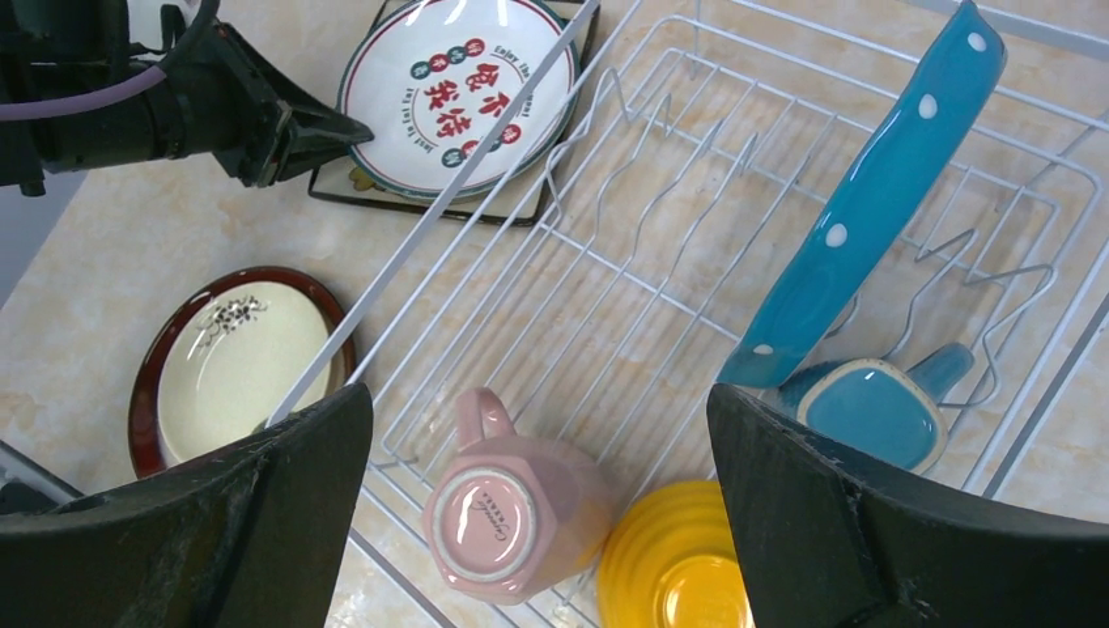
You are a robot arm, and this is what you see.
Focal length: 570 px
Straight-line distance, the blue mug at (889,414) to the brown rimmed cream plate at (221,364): 18 inches.
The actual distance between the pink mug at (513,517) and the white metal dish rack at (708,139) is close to 12 inches.
